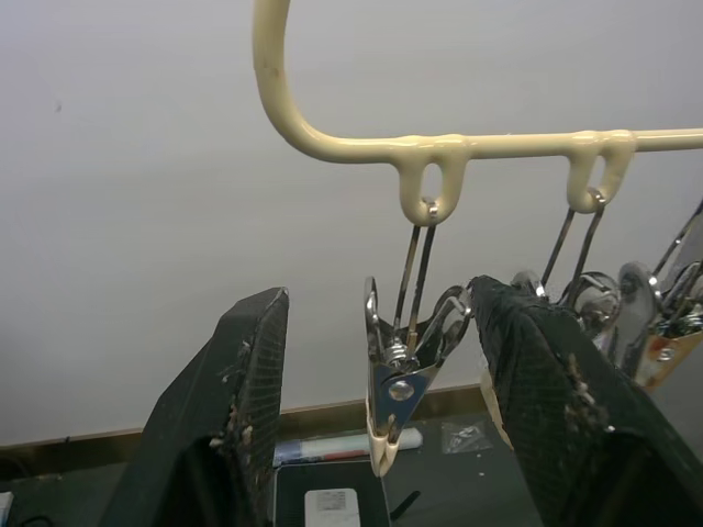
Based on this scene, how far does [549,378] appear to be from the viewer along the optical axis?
2.72 inches

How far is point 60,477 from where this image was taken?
894 mm

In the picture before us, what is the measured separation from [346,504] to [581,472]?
37.46 inches

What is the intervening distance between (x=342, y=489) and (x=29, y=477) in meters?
0.655

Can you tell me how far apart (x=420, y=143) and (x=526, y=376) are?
8.4 cm

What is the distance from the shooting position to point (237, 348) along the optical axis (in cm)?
7.2

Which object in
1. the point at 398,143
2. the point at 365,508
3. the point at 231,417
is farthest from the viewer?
the point at 365,508

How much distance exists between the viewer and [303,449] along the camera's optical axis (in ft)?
3.141

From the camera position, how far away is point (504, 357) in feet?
0.281

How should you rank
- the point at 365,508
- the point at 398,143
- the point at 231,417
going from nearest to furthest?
1. the point at 231,417
2. the point at 398,143
3. the point at 365,508

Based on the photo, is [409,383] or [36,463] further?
[36,463]

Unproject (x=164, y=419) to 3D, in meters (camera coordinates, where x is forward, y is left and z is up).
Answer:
(0.062, 0.027, -0.023)

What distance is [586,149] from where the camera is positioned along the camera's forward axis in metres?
0.168

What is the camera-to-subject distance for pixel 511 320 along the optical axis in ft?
0.273

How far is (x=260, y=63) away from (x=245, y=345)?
6.8 cm

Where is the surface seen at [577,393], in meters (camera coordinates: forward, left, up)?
(0.063, -0.034, -0.020)

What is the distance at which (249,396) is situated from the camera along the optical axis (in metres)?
0.069

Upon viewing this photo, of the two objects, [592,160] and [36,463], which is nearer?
[592,160]

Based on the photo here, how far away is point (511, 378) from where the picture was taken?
0.083 metres

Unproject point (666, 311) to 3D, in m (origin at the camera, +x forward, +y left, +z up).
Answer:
(0.184, -0.137, -0.022)

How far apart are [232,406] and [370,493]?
0.963m

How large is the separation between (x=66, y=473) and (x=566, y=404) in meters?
1.131

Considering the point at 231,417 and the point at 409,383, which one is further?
the point at 409,383
